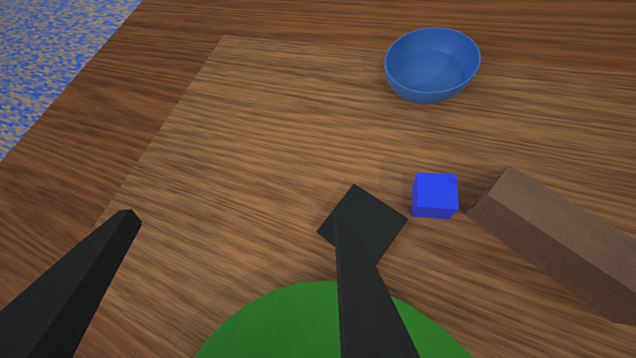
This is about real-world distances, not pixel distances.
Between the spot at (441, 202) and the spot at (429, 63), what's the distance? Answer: 178 millimeters
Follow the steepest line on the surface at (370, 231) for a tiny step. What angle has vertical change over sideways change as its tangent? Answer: 0 deg
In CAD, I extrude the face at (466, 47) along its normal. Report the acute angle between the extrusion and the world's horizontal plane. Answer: 10 deg
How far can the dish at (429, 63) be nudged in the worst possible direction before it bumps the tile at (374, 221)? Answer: 108 millimeters
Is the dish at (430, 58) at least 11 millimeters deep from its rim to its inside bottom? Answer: yes
